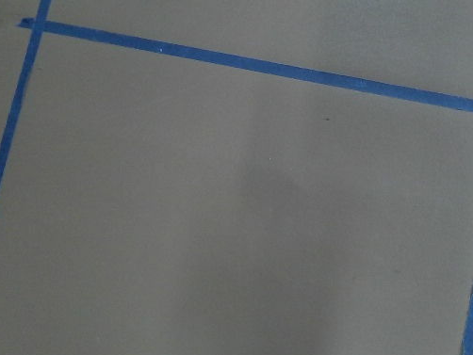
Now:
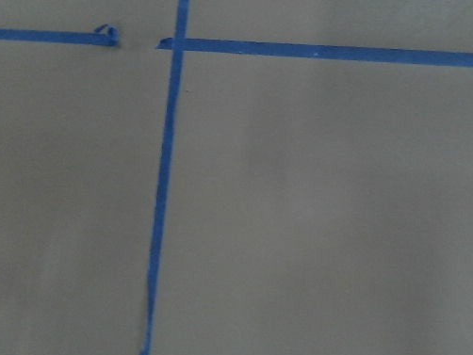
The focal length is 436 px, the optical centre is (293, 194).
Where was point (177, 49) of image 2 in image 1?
[36, 29]
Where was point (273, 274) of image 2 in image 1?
[96, 246]
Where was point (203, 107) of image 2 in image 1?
[53, 85]
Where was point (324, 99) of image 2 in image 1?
[163, 90]
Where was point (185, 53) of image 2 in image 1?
[43, 34]
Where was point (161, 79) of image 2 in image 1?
[17, 55]
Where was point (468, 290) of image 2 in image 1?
[267, 273]
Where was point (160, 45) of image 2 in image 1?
[21, 24]
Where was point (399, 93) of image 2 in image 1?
[228, 93]
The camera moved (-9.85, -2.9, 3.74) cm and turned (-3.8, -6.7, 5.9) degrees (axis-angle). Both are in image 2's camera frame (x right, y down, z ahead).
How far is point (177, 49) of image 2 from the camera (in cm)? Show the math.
Match in image 1: (36, 29)
Lens distortion: small
With the camera's turn undone = (36, 29) rotated by (3.8, 6.7, -5.9) degrees = (79, 31)
Disparity in x = 79 - 177 = -98 px
Pixels from centre = 79 - 293 = -214 px
Depth = (focal length × move right - pixels from centre × move ahead) / disparity = (436 × (-9.85) - (-214) × 3.74) / (-98) = (-4294.6 - (-800.36)) / (-98) = -3494.24 / (-98) = 35.7 cm
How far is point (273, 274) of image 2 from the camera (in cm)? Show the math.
Match in image 1: (96, 246)
Lens distortion: small
With the camera's turn undone = (96, 246) rotated by (3.8, 6.7, -5.9) degrees = (160, 232)
Disparity in x = 160 - 273 = -113 px
Pixels from centre = 160 - 293 = -133 px
Depth = (focal length × move right - pixels from centre × move ahead) / disparity = (436 × (-9.85) - (-133) × 3.74) / (-113) = (-4294.6 - (-497.42)) / (-113) = -3797.18 / (-113) = 33.6 cm
